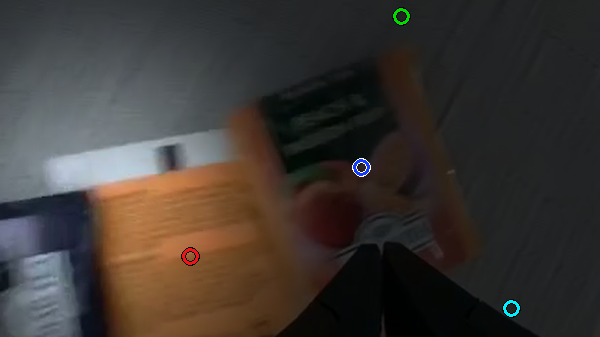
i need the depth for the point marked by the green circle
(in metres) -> 0.160 meters
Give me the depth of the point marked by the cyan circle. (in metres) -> 0.157 meters
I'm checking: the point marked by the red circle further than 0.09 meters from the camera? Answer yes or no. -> yes
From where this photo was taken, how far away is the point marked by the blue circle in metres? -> 0.150 meters
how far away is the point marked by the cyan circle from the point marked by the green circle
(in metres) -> 0.112 meters
